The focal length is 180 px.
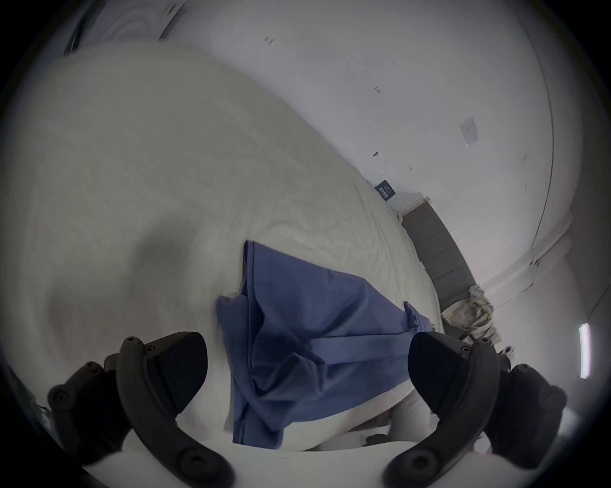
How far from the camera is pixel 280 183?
278 mm

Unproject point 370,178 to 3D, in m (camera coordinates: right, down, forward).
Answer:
(0.470, -0.480, 1.205)

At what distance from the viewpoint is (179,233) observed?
127mm

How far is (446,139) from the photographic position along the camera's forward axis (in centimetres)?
90.4

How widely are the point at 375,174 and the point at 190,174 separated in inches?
50.05

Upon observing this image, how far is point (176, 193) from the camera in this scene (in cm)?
13.8

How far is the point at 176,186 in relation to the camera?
0.141 metres

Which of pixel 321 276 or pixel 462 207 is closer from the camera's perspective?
pixel 321 276

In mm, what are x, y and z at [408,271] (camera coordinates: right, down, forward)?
(429, 111, 677)

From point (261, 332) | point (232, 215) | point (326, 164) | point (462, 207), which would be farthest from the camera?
point (462, 207)

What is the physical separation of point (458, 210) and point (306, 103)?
5.613 feet

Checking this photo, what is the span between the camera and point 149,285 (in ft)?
0.304

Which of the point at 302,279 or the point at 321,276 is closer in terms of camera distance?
the point at 302,279

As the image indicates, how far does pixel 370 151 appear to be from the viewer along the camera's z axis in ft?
3.446

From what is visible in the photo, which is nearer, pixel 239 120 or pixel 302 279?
pixel 302 279

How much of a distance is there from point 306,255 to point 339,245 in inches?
4.01

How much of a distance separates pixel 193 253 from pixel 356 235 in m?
0.351

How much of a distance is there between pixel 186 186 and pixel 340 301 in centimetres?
22.8

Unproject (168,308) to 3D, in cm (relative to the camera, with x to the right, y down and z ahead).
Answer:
(-9.5, 4.4, 9.7)

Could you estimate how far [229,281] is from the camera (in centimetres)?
14.3

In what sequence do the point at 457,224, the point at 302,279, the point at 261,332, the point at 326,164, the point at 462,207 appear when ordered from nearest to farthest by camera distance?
the point at 261,332
the point at 302,279
the point at 326,164
the point at 462,207
the point at 457,224

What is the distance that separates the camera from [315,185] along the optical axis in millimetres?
373

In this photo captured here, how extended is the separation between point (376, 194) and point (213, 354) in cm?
120.8
